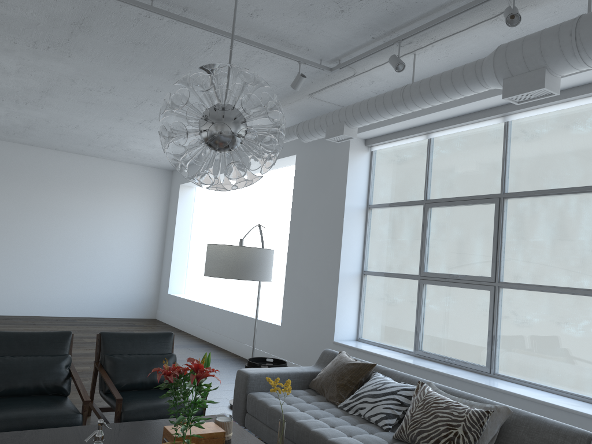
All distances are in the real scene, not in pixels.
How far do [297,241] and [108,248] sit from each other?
552cm

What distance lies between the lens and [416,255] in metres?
15.3

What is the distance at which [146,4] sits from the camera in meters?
3.73

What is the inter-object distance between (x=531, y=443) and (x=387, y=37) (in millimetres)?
2981

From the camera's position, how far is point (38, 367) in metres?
3.75

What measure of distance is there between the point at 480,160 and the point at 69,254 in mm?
13430

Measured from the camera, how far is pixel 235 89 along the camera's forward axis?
7.92 feet

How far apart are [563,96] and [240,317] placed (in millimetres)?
5299

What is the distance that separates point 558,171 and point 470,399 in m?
17.3

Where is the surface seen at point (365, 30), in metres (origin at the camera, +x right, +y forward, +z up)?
(0.54, 3.95, 1.47)

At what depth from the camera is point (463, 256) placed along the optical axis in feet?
52.4

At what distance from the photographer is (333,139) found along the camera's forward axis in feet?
16.7

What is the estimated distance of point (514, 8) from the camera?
303 cm

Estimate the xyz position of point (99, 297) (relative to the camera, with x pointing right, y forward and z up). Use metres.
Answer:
(-3.98, 10.41, -1.53)

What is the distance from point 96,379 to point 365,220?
3.30 meters

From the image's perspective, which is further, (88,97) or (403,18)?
(88,97)

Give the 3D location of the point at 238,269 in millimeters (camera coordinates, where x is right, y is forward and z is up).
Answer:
(-344, 3070, -286)

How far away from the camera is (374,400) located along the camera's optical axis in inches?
134

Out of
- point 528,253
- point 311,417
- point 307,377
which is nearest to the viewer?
point 311,417

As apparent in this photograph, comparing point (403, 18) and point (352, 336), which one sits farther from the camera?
point (352, 336)

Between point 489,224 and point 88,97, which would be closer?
point 88,97

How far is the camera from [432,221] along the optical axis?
15686 mm

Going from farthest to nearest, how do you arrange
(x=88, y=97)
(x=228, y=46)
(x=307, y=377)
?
1. (x=88, y=97)
2. (x=228, y=46)
3. (x=307, y=377)
